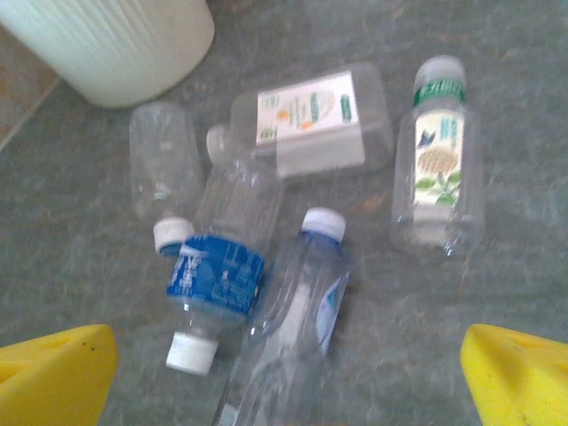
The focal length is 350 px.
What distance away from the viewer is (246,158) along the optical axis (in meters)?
0.293

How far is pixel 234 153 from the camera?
299mm

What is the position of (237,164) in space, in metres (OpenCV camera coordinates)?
(-0.042, -0.038, 0.291)

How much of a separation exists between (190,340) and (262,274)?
8.0 centimetres

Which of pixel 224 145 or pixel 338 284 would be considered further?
pixel 224 145

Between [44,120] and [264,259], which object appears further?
[44,120]

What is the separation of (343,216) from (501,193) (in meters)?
0.124

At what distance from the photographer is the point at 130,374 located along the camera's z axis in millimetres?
279

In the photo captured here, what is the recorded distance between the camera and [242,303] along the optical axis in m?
0.239

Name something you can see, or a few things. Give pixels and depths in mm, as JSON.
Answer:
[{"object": "bin", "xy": [116, 45], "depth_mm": 387}]

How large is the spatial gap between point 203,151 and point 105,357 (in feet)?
1.031

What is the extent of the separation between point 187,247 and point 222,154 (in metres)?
0.102

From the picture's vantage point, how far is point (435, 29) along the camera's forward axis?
37.5 centimetres

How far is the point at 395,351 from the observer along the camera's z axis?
23.4cm

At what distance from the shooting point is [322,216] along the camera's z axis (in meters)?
0.254

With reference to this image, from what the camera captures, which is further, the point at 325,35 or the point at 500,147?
the point at 325,35

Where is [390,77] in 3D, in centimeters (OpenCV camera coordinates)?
(10.7, -13.8, 35.9)

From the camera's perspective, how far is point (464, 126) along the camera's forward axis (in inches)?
9.39
